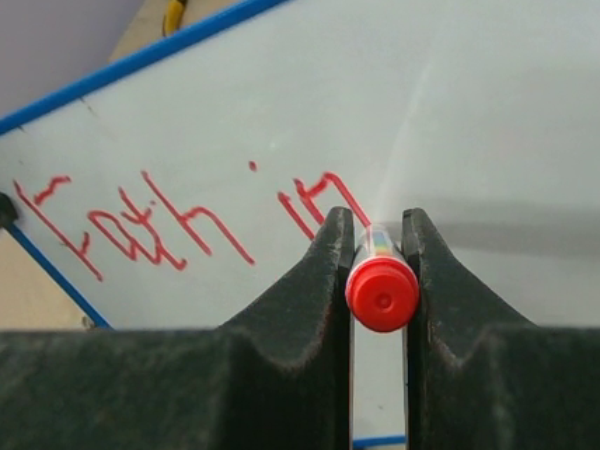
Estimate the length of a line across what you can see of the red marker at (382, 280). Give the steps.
Physical span ~ 1.1 cm
Endpoints: (352, 269), (418, 293)
Span in pixels = sqrt((418 - 352)**2 + (293 - 269)**2) = 70 px
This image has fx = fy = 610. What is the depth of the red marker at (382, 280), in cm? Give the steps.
Depth = focal length * physical span / span in pixels = 610 * 1.1 / 70 = 9.6 cm
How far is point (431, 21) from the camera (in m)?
0.172
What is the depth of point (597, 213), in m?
0.195
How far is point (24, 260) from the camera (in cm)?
56.4
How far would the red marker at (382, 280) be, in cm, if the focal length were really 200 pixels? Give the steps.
Depth = focal length * physical span / span in pixels = 200 * 1.1 / 70 = 3.1 cm
